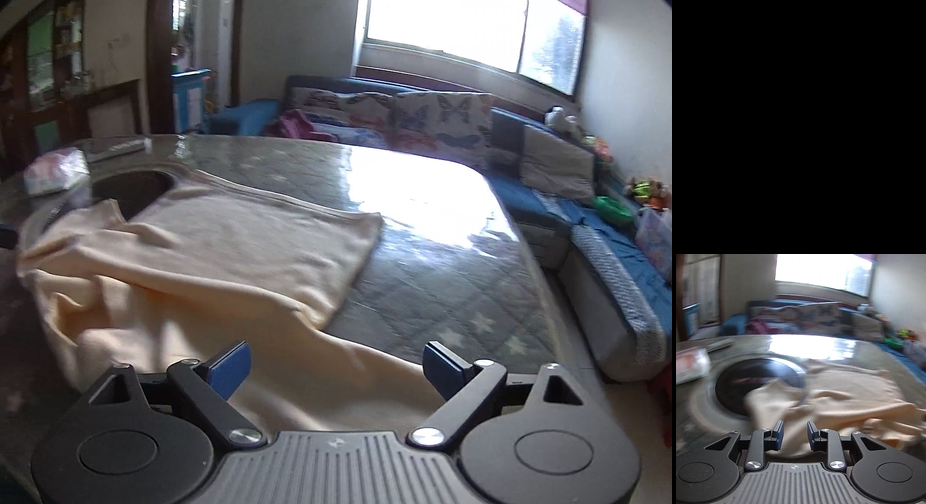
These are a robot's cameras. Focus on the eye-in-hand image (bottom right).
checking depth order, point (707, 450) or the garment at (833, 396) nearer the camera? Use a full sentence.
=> Of point (707, 450) and the garment at (833, 396), the shallower in depth is point (707, 450).
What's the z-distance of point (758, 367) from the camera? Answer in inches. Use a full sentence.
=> The distance between the lens and point (758, 367) is 15.2 in.
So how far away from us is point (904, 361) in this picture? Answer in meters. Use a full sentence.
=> Point (904, 361) is at a depth of 1.503 m.
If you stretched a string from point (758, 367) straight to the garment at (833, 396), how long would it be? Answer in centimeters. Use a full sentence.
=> As the crow flies, point (758, 367) to the garment at (833, 396) is 21.7 cm.
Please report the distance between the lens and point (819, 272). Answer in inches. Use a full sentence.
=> From the viewpoint of this photo, point (819, 272) is 88.2 in away.
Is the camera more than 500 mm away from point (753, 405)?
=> no
